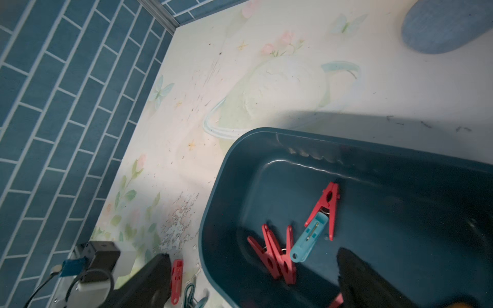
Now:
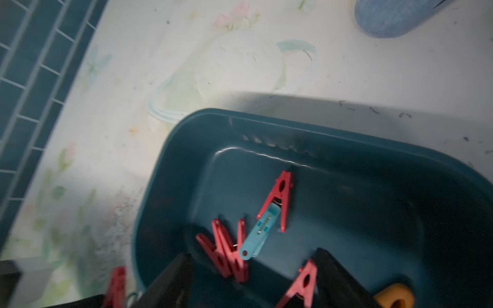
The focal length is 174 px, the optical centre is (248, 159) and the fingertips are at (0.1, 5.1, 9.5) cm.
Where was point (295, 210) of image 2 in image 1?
[342, 220]
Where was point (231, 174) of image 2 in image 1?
[279, 184]
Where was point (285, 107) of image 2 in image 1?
[330, 123]
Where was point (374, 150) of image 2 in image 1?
[426, 164]
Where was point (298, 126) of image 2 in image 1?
[343, 141]
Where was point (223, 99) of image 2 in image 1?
[270, 117]
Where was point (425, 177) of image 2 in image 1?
[487, 193]
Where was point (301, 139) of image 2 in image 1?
[347, 153]
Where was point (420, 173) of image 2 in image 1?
[481, 188]
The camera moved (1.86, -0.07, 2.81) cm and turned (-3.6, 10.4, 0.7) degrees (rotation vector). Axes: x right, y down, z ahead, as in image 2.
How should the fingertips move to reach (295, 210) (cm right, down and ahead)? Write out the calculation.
Same point in image 1: (342, 220)
Lens distortion: small
With the camera's turn undone = (342, 220) rotated by (3.6, -10.4, -0.7) degrees = (304, 203)
Disparity in x = 304 - 295 = 9 px, too small to triangulate
Depth: about 17.7 cm
Right of the camera: about 4.8 cm
Down from the camera: about 4.8 cm
From the fingertips = (right, down, depth) - fingertips = (4.8, 4.8, 17.7) - (0.1, 5.1, 9.5) = (4.7, -0.3, 8.2) cm
Between the fingers? no
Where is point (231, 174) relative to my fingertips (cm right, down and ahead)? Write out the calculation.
Same point in image 1: (279, 184)
Lens distortion: small
With the camera's turn undone = (279, 184) rotated by (3.6, -10.4, -0.7) degrees = (247, 172)
Disparity in x = 247 - 231 = 16 px
Pixels from centre = 247 - 248 = -1 px
Depth = (focal length * move right - pixels from centre * move ahead) / disparity = (174 * 1.86 - (-1) * 2.81) / 16 = (323.64 - (-2.81)) / 16 = 326.45 / 16 = 20.4 cm
Right of the camera: about -2.0 cm
Down from the camera: about 1.6 cm
From the fingertips = (right, down, depth) - fingertips = (-2.0, 1.6, 20.4) - (0.1, 5.1, 9.5) = (-2.1, -3.5, 10.9) cm
Between the fingers? no
